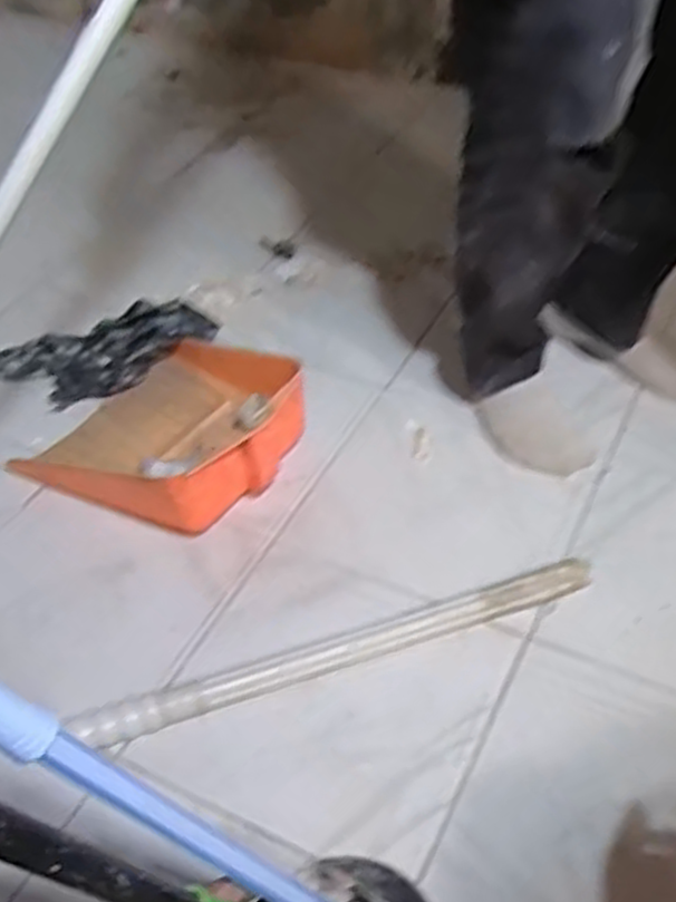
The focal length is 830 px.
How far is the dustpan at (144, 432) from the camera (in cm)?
99.4
